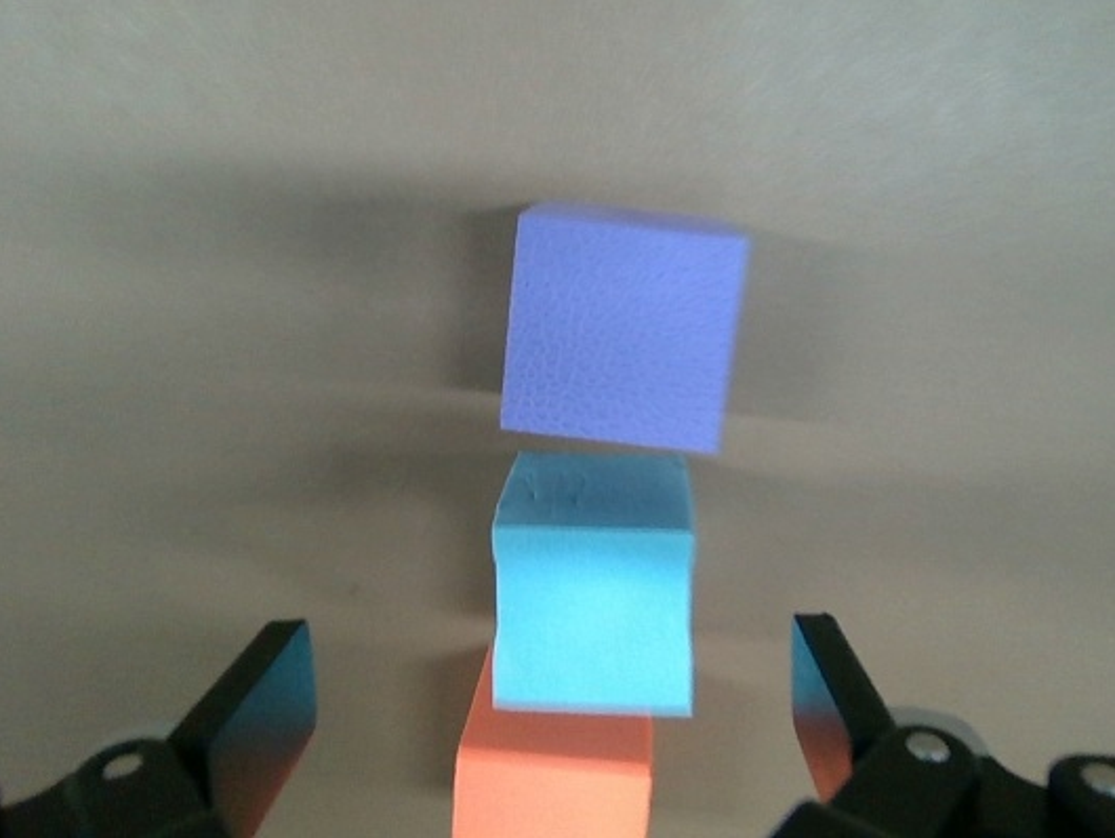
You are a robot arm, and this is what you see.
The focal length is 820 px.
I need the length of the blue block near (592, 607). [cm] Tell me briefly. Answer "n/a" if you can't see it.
It's about 7.5 cm long.
